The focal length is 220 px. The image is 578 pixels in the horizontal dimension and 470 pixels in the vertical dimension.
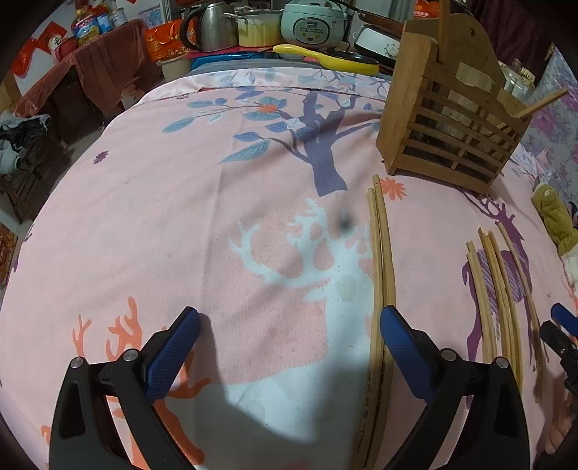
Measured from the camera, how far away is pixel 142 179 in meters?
0.164

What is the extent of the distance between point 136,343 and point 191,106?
0.980 ft

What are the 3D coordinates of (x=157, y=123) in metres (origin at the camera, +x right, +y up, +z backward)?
(-0.174, 0.161, -0.221)

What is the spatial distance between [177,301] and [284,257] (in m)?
0.070

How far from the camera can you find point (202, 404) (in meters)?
0.085

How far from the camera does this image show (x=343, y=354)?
0.347ft

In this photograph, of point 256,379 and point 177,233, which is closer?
point 256,379

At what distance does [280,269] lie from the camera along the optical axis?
129 millimetres

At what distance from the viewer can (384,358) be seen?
10.5cm

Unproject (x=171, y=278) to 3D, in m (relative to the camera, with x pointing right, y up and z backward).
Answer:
(-0.072, -0.019, -0.120)

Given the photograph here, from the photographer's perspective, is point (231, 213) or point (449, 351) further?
point (231, 213)

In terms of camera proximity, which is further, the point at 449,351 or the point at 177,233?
the point at 177,233

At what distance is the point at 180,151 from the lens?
0.604 ft

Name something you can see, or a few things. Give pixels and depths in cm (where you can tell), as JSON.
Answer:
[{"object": "yellow spoon", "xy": [325, 60], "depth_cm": 39.1}, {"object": "slatted wooden holder", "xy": [448, 119], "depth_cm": 13.1}, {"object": "rice cooker", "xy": [312, 24]}, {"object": "kettle", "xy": [213, 26]}]

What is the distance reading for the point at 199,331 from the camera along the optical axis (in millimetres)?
105

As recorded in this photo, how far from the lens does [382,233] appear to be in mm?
147

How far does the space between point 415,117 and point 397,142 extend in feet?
0.104

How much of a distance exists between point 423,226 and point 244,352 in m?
0.159
